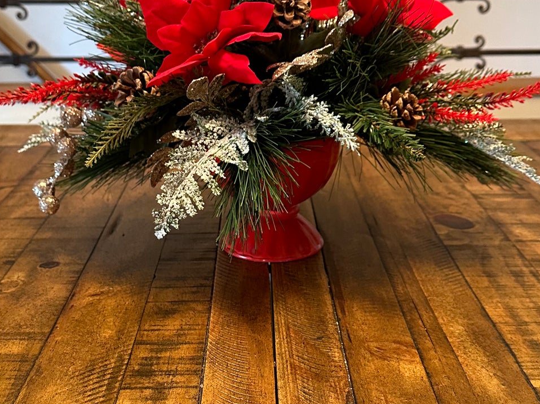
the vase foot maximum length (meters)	0.099
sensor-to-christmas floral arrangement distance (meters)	1.073
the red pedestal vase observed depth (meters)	1.176
